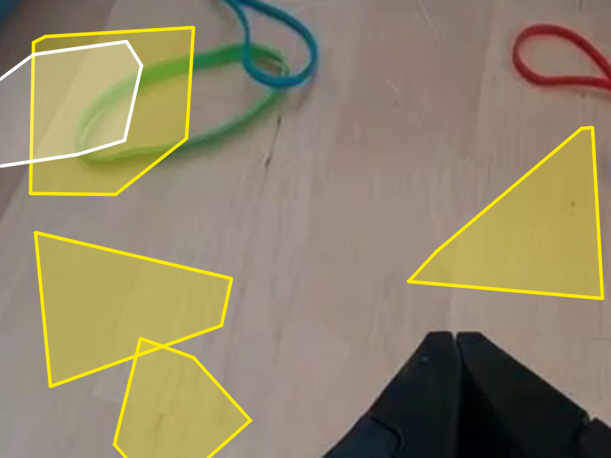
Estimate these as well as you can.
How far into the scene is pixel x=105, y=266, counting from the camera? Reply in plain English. The range from the camera to pixel x=105, y=266 is 20.1 centimeters.
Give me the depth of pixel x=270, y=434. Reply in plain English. The range from the camera to pixel x=270, y=434 is 17.5 centimeters.
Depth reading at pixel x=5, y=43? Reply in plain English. The camera is separated from pixel x=5, y=43 by 24.4 centimeters.
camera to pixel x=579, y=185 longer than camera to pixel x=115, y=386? Yes
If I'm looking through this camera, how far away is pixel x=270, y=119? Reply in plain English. Pixel x=270, y=119 sits 22.7 centimeters from the camera.
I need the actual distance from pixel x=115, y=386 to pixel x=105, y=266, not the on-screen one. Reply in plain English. distance from pixel x=115, y=386 to pixel x=105, y=266 is roughly 3.8 centimeters
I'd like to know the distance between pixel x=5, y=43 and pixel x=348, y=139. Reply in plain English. The Euclidean distance from pixel x=5, y=43 to pixel x=348, y=139 measures 12.8 centimeters.
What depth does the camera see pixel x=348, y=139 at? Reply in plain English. From where the picture was taken, pixel x=348, y=139 is about 22.2 centimeters away.
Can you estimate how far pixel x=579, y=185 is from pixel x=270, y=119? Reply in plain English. The Euclidean distance from pixel x=270, y=119 to pixel x=579, y=185 measures 10.7 centimeters.
